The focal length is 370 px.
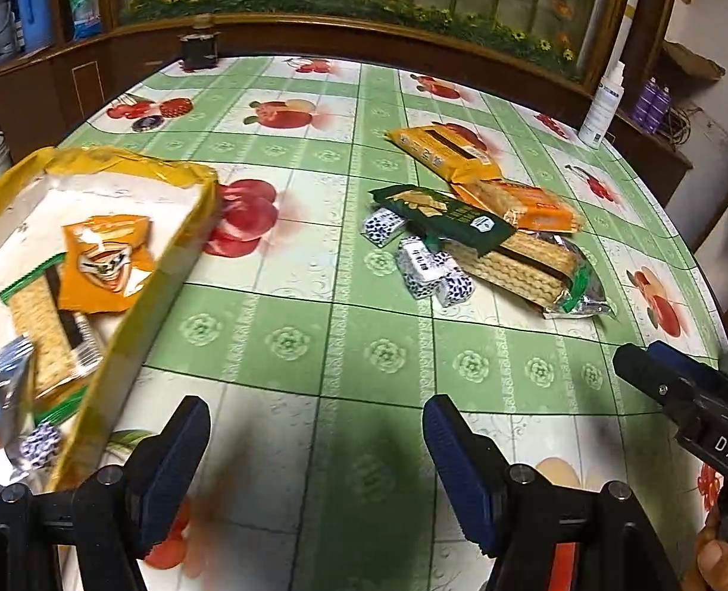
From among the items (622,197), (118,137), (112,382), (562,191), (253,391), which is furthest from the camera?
(622,197)

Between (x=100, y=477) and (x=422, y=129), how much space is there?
0.369 meters

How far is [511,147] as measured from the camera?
40.9cm

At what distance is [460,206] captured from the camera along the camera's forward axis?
0.801ft

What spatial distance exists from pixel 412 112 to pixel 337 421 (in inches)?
15.18

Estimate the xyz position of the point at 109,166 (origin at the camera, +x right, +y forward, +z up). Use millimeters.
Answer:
(-187, 214, 100)

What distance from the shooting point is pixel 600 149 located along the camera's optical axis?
1.723 feet

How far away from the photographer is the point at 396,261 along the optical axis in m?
0.239

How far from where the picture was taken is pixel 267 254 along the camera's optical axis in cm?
22.3

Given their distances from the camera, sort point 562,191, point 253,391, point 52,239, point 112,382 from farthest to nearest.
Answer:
point 562,191 → point 52,239 → point 253,391 → point 112,382

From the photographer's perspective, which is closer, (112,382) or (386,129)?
(112,382)

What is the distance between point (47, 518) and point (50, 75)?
1485 mm

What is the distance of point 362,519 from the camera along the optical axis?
0.138 metres

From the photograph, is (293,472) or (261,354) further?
(261,354)

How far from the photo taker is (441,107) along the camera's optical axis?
44.6 cm

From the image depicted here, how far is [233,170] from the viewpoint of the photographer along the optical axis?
0.276 m

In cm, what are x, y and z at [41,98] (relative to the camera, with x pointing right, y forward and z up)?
(-114.8, 80.4, 75.8)

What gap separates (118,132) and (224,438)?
347 mm

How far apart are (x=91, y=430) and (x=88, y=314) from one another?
8.0 cm

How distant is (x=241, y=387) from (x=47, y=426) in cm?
9.5

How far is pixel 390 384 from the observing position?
0.600ft

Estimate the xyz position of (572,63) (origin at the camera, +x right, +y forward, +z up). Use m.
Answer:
(0.819, 1.008, 0.858)

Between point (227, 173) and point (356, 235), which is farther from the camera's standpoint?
point (227, 173)
